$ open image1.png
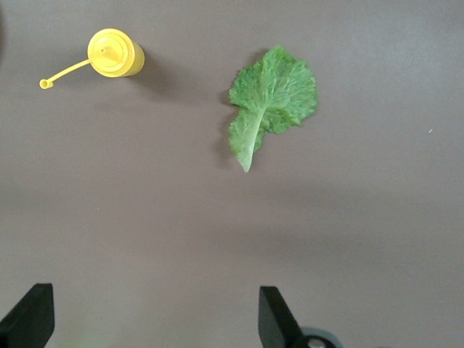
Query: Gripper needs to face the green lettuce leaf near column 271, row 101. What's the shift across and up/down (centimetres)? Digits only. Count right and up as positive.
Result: (13.7, 11.1)
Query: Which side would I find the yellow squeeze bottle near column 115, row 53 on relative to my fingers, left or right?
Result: left
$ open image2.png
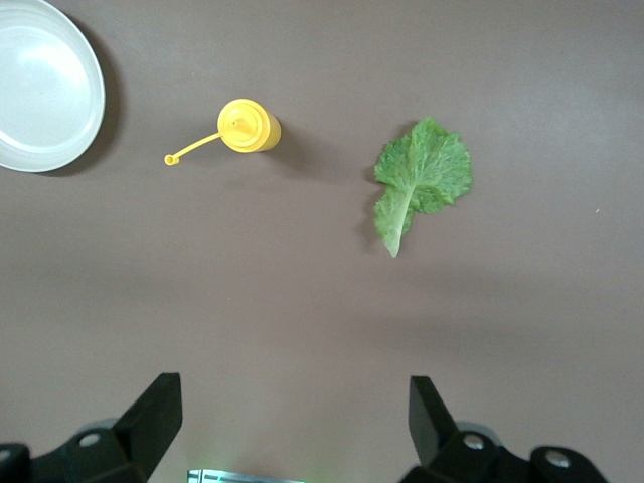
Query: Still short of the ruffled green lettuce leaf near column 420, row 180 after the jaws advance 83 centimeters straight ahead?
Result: no
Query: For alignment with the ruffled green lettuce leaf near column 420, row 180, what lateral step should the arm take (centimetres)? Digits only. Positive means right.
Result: 13.5
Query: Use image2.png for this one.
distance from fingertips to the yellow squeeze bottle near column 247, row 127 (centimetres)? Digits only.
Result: 25.2
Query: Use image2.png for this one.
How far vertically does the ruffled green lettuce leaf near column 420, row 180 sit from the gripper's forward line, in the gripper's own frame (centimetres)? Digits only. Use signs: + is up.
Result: 10.0
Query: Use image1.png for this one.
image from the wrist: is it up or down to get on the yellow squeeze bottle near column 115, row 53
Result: up
